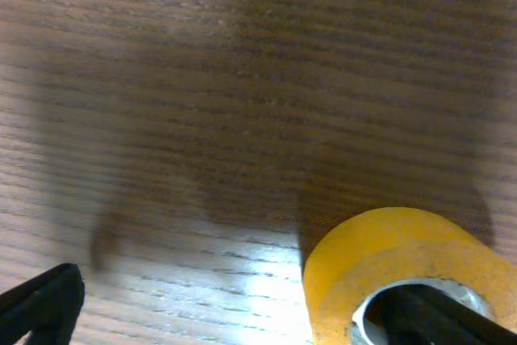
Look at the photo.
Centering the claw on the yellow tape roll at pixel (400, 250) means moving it 4.0 cm right and 2.5 cm up.
